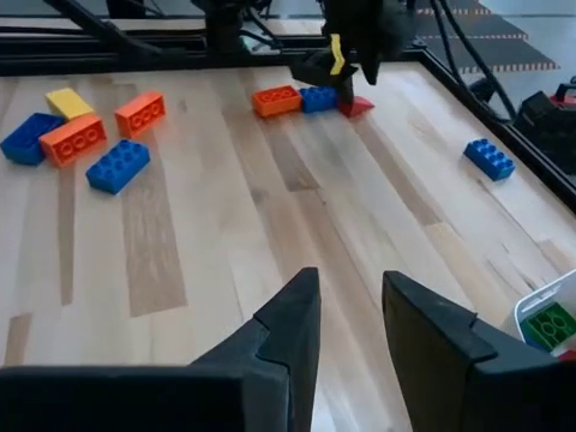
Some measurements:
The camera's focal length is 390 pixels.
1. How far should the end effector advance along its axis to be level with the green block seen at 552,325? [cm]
19.8
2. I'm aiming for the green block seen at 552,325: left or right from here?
right
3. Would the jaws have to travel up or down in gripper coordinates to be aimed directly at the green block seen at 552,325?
down
